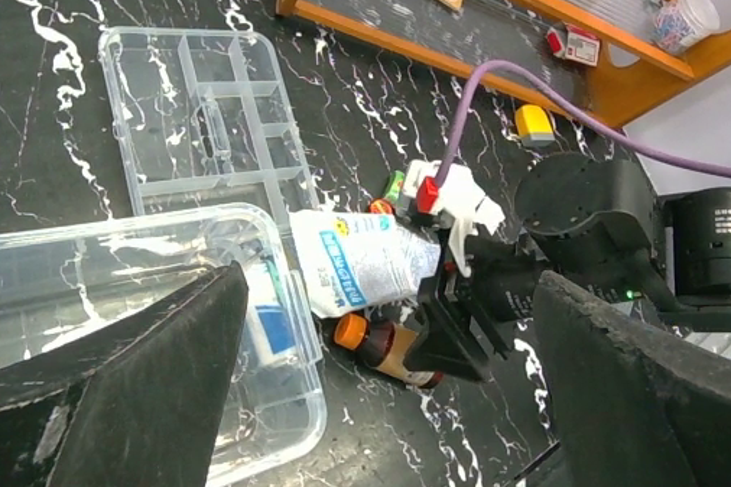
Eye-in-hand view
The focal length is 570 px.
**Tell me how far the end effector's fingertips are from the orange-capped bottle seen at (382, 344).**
About 346 mm.

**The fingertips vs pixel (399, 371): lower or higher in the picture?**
Higher.

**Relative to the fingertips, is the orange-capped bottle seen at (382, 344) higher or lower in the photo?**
Lower.

